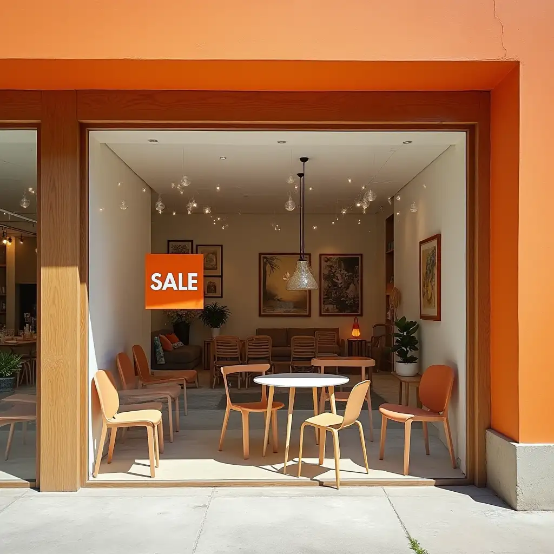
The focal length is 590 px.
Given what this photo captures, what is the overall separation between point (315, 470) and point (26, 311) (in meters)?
9.87

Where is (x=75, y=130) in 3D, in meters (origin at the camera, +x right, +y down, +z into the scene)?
(-1.59, -1.15, 4.64)

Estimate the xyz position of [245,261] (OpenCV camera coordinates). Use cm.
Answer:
(-69, -35, 1283)

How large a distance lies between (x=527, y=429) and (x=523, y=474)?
309mm

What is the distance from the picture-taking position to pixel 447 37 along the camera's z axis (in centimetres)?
412

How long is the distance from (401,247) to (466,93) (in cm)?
428

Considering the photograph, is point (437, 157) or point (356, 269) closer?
point (437, 157)

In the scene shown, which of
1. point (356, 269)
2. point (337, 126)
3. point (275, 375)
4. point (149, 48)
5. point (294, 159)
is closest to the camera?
point (149, 48)

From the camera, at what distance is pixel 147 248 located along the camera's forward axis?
8.41 metres

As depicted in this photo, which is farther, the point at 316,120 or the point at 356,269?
the point at 356,269

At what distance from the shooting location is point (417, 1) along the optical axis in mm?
4133

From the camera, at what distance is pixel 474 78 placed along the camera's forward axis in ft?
14.6

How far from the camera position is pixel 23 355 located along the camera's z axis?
10258 mm

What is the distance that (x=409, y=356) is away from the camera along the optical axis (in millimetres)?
7328

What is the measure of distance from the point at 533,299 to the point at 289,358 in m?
7.65

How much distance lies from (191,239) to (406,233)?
5.69 meters

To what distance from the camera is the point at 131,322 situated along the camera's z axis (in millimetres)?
7277

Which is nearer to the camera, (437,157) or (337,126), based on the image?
(337,126)

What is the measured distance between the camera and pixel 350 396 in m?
4.77

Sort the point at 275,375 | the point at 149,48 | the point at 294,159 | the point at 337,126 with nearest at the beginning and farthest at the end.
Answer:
1. the point at 149,48
2. the point at 337,126
3. the point at 275,375
4. the point at 294,159

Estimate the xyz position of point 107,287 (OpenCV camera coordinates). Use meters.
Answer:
(-1.71, 0.10, 5.95)

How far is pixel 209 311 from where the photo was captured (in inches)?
489

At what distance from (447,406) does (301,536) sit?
2.06 metres
